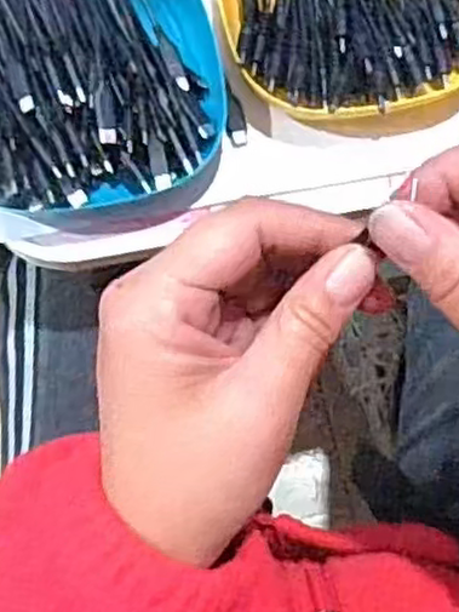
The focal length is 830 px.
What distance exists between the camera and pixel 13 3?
0.418m

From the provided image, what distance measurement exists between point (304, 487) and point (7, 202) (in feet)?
1.849

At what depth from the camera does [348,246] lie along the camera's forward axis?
0.248 m

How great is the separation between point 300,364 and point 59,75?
236 mm

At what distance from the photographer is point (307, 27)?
421 mm

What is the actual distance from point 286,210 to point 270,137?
20.2cm

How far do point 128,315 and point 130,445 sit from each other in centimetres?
3.8

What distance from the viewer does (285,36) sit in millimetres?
420

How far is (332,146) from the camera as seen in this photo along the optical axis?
0.433 m

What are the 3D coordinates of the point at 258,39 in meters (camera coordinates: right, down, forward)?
(0.015, -0.134, 0.421)

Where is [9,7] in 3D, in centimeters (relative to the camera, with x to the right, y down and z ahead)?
(-10.8, -14.7, 41.7)

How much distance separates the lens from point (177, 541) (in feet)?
0.784

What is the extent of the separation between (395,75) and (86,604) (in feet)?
0.966

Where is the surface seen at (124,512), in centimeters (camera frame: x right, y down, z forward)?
(-3.0, 6.0, 24.4)

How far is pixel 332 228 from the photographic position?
0.247 metres

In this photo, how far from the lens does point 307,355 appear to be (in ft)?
0.794

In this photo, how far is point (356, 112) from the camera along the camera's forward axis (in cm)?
40.5
